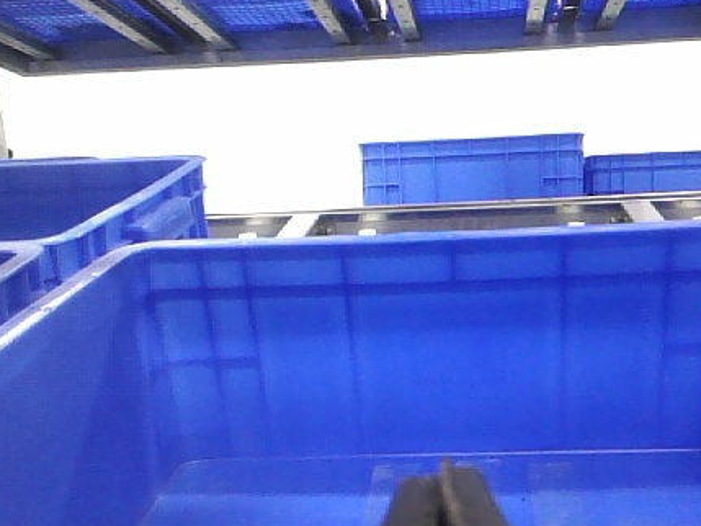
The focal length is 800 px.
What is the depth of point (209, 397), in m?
0.550
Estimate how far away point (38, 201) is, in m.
0.854
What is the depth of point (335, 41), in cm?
210.6
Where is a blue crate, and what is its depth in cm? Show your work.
Pixel: (518, 167)
Endpoints: (362, 174), (583, 164)
Span in pixels = √((583 − 362)² + (174 − 164)²) = 221 px
True span ≈ 42.3 cm
Depth = focal length × true span / span in pixels = 800 × 42.3 / 221 = 153.1 cm
